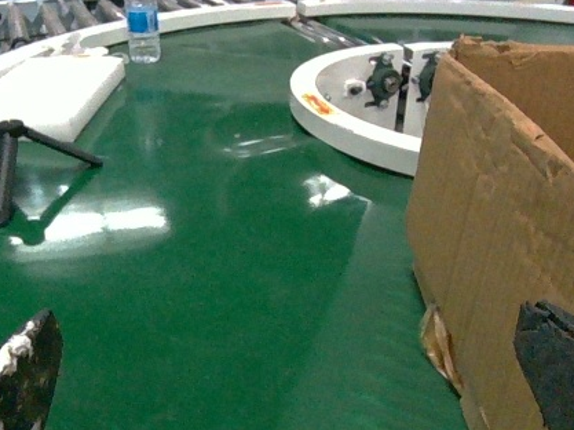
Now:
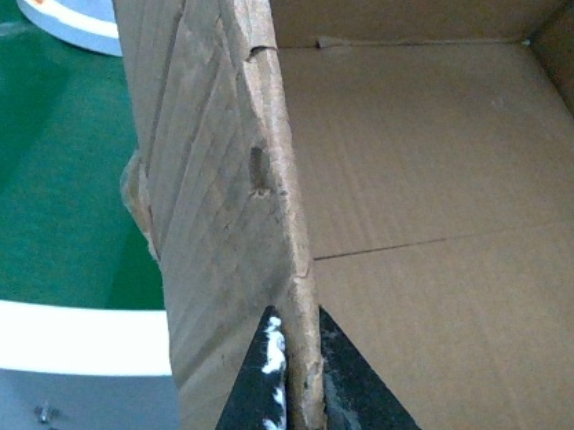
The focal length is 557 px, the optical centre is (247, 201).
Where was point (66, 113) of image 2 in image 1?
[370, 250]
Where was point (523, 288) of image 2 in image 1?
out of view
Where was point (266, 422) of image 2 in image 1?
on the gripper
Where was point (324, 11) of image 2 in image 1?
out of view
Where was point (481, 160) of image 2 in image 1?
out of view
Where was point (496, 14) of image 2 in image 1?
out of view
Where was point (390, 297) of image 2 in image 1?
out of view
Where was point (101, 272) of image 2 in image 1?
out of view
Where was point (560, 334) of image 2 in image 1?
out of view
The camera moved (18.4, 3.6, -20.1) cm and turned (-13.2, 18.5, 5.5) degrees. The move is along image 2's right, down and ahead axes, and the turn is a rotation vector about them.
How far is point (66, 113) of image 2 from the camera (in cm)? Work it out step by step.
Same point in image 1: (370, 250)
Lens distortion: small
Corrected for the turn = (370, 250) rotated by (13.2, -18.5, -5.5) degrees = (186, 117)
Shift in x = 186 − 66 = 120 px
Pixels from centre = 186 − 247 = -61 px
Depth = (focal length × move right − pixels from centre × move ahead) ÷ shift = (557 × 18.4 − (-61) × (-20.1)) ÷ 120 = (10248.8 − 1226.1) ÷ 120 = 9022.7 ÷ 120 = 75.2 cm
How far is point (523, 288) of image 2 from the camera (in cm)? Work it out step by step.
Same point in image 1: out of view, so can't triangulate
Depth by eye ≈ 30.9 cm
